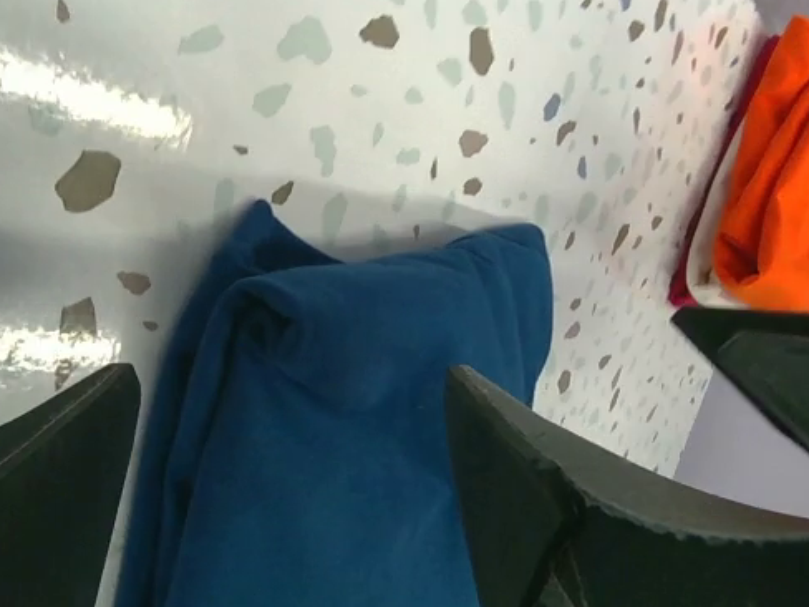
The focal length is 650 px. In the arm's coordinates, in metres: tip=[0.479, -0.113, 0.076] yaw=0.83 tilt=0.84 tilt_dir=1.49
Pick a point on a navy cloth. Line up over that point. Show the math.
Navy cloth: at (297, 536)
Where the gripper would land: (151, 293)
Error right in the image ≈ 0.024 m
Error up in the image ≈ -0.081 m
Image right, in the arm's axes = (cos(yaw), sin(yaw)) = (cos(0.83), sin(0.83)) = (0.675, 0.738)
Image up, in the arm's axes = (-sin(yaw), cos(yaw)) = (-0.738, 0.675)
Move = error right * image right + error up * image up = 0.024 * (0.675, 0.738) + (-0.081) * (-0.738, 0.675) = (0.076, -0.037) m
Target = tip + move = (0.479, -0.113) + (0.076, -0.037) = (0.555, -0.150) m
Length of the move = sqrt(0.076^2 + (-0.037)^2) = 0.085 m
Lined up to begin with (within 0.02 m)? 0.085 >= 0.02, so no
